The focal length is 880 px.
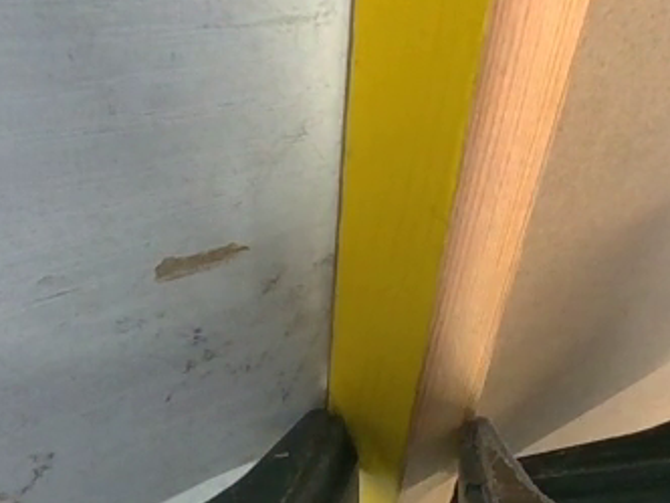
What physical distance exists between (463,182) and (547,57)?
0.058 feet

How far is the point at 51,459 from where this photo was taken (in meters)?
0.114

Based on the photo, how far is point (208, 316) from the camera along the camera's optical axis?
0.115 m

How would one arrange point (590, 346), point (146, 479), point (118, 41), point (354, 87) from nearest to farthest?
point (118, 41), point (354, 87), point (146, 479), point (590, 346)

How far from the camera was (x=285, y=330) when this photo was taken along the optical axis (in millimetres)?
128

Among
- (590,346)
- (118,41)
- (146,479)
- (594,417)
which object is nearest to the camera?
(118,41)

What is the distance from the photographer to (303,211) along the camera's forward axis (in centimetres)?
11.4

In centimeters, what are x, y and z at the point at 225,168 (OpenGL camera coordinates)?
(-1.2, 0.9, -10.1)

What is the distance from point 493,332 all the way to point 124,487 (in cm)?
6.1

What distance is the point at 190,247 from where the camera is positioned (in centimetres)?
10.5

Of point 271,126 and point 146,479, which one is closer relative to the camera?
point 271,126

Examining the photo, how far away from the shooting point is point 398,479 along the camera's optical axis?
0.150 m

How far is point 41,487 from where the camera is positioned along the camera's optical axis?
11.6 centimetres

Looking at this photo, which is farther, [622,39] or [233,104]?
[622,39]

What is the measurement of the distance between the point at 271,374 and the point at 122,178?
0.048 metres

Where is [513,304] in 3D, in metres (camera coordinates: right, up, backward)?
(0.030, -0.009, -0.146)

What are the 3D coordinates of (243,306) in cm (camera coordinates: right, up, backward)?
(-1.2, -0.7, -11.8)

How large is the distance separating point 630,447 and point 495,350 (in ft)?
0.136

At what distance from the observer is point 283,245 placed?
11.6cm

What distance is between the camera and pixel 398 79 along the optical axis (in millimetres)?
101

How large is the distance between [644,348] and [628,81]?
0.311 feet

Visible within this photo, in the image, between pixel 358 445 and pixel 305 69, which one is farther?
pixel 358 445
